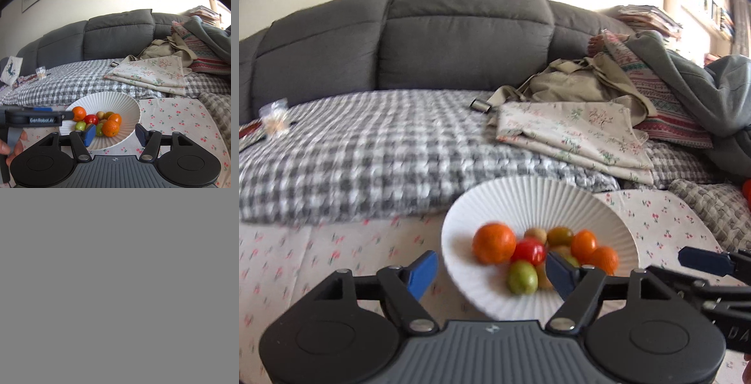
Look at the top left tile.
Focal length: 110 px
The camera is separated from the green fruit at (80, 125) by 24.3 cm.
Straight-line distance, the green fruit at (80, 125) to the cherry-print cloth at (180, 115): 26.4 cm.
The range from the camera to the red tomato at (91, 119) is 26.8 cm.
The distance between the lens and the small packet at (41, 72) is 56.8 cm.
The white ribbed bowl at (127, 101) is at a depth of 31.1 cm.
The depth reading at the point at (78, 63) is 77.5 cm.
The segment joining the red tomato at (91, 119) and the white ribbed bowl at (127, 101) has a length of 11.4 cm.
